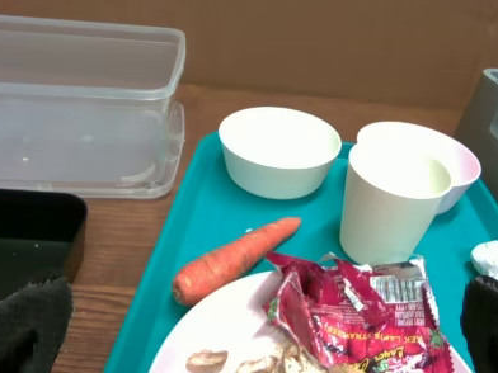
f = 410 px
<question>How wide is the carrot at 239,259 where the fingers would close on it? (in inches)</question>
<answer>0.9 inches</answer>
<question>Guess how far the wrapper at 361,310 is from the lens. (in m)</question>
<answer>0.258 metres</answer>
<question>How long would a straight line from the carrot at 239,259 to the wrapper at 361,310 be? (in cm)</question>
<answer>8.8 centimetres</answer>
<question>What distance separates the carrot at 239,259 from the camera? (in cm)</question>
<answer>28.9 centimetres</answer>
